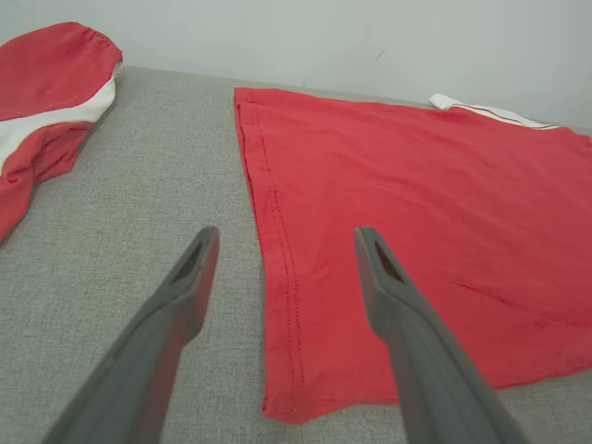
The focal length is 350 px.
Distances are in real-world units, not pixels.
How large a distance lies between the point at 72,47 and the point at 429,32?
0.504 m

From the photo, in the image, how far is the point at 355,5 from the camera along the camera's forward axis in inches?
19.57

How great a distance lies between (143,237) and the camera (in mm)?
211

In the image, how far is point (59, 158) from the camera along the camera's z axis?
231 mm

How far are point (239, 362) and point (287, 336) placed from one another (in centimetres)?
2.8

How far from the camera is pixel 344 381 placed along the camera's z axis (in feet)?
0.571

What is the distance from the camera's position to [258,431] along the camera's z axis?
0.535 feet

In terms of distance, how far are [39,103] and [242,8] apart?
0.340m

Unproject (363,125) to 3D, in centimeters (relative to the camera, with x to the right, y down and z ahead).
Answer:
(6.6, -9.6, 34.0)

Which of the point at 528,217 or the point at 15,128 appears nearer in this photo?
the point at 15,128

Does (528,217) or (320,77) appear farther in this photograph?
(320,77)

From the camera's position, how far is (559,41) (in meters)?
0.557

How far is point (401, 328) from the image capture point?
7.5 centimetres

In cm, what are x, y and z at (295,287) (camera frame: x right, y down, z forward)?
(-0.1, 3.7, 19.8)

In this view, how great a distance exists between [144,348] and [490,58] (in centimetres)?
68.9

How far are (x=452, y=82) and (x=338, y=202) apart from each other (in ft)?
1.582

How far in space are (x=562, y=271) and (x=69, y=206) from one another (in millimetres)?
344

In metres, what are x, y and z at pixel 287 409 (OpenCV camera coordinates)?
(-0.004, 0.086, 0.161)

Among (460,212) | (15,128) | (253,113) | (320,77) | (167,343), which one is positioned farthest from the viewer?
(320,77)

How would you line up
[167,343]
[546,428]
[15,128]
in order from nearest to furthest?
[167,343] < [546,428] < [15,128]

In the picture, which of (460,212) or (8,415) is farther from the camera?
(460,212)

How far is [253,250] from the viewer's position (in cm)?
21.8

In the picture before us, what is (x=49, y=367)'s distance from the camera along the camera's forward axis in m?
0.162
